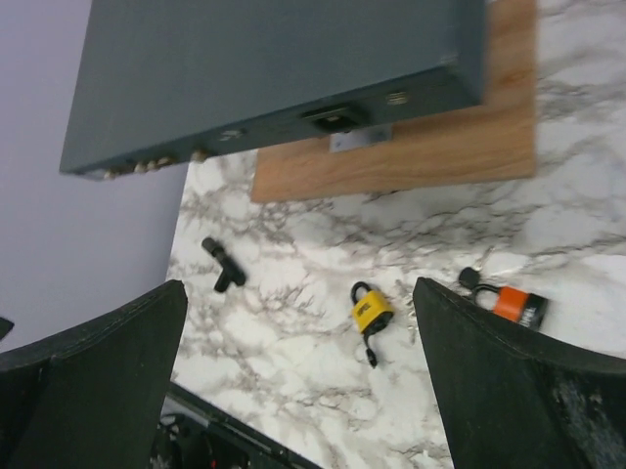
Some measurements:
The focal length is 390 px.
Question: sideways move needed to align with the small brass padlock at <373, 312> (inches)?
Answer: Right: 3.0 in.

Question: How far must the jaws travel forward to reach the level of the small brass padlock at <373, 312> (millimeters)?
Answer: Approximately 147 mm.

